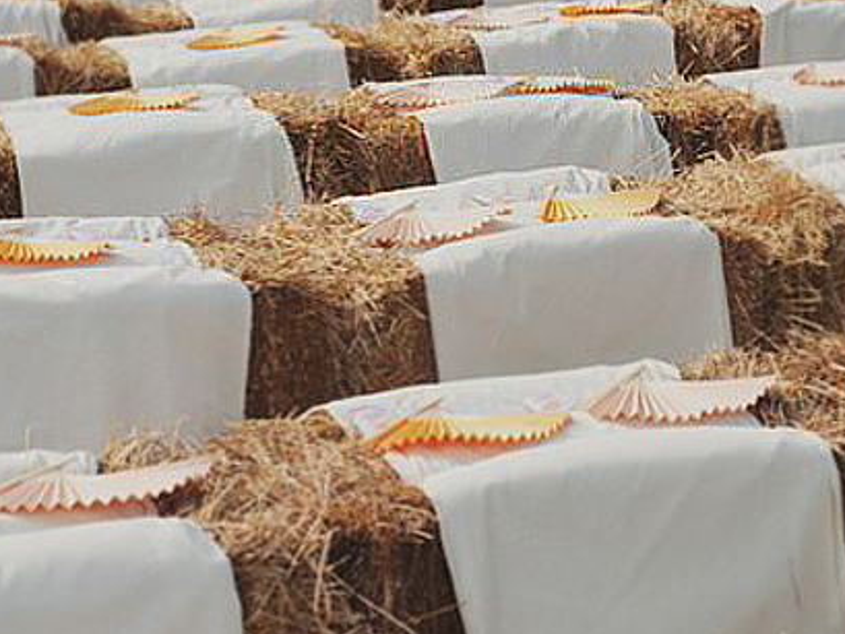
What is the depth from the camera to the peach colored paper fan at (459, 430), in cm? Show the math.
Edges: (377, 434), (566, 428)
Real size parallel to the image plane ≈ 26.5 cm
Apparent size = sqrt((566 - 377)^2 + (434 - 428)^2) = 189 px
Focal length ≈ 2080 px
Distance = focal length * real size / apparent size = 2080 * 26.5 / 189 = 291.6 cm
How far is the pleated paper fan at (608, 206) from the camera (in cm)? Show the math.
Edges: (540, 210), (662, 199)
Real size parallel to the image plane ≈ 22.8 cm
Apparent size = sqrt((662 - 540)^2 + (210 - 199)^2) = 122 px
Distance = focal length * real size / apparent size = 2080 * 22.8 / 122 = 388.7 cm
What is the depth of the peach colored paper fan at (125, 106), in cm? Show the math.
Edges: (68, 108), (198, 100)
Real size parallel to the image plane ≈ 28.9 cm
Apparent size = sqrt((198 - 68)^2 + (108 - 100)^2) = 130 px
Distance = focal length * real size / apparent size = 2080 * 28.9 / 130 = 462.4 cm
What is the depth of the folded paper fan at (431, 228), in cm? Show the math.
Edges: (359, 224), (504, 228)
Real size parallel to the image plane ≈ 26.8 cm
Apparent size = sqrt((504 - 359)^2 + (228 - 224)^2) = 145 px
Distance = focal length * real size / apparent size = 2080 * 26.8 / 145 = 384.4 cm
